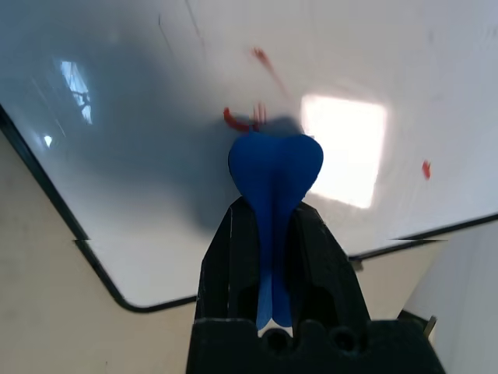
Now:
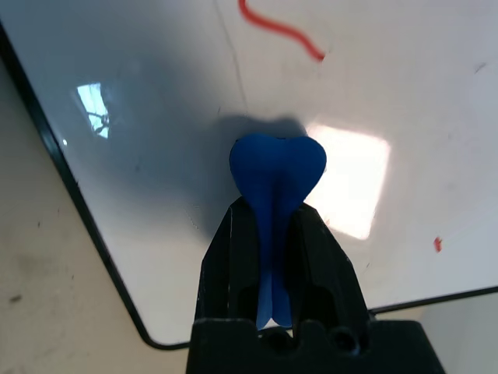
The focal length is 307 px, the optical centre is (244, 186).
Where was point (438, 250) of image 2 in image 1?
[427, 176]
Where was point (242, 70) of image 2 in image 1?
out of view
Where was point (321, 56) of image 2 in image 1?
out of view
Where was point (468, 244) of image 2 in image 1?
[461, 168]
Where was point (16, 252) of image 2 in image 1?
out of view
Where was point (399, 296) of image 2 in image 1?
[390, 234]
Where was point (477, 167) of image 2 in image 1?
[467, 71]
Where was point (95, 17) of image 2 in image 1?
out of view
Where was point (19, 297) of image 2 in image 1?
out of view
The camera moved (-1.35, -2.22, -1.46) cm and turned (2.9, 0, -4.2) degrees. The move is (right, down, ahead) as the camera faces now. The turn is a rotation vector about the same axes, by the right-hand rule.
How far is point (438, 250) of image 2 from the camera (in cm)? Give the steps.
Same point in image 1: (427, 176)
Lens distortion: small
Corrected for the turn = (427, 176) rotated by (-2.9, 0, 4.2) degrees = (427, 205)
Disparity in y = 205 - 250 = -45 px
Pixels from centre = 205 - 186 = 19 px
Depth = (focal length * move down - pixels from centre * move ahead) / disparity = (307 * (-2.22) - 19 * (-1.46)) / (-45) = (-681.54 - (-27.74)) / (-45) = -653.8 / (-45) = 14.5 cm
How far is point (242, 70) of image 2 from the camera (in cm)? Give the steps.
Same point in image 1: out of view, so can't triangulate
Estimated depth ~ 10.3 cm
